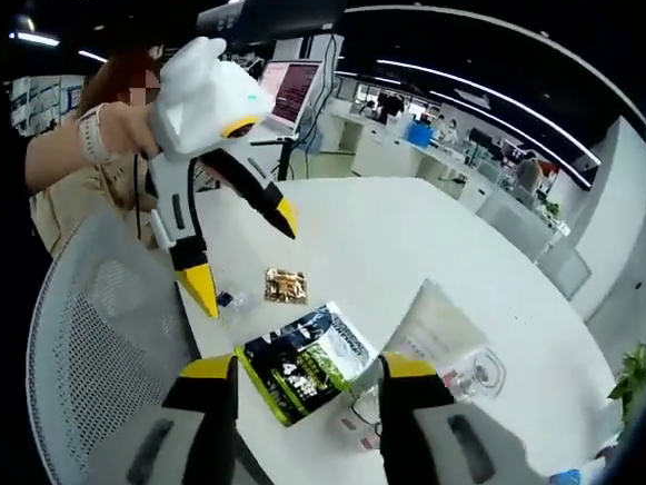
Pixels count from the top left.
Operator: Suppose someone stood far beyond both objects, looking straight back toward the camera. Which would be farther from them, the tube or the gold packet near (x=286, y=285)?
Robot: The tube
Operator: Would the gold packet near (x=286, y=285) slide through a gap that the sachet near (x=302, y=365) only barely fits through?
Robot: Yes
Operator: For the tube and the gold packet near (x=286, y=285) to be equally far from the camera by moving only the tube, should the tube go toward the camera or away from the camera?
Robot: Away from the camera
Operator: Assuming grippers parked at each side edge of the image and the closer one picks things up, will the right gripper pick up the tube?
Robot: Yes
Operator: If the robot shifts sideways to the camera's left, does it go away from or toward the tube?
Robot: Away from
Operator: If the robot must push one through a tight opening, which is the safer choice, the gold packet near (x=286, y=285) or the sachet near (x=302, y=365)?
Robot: The gold packet
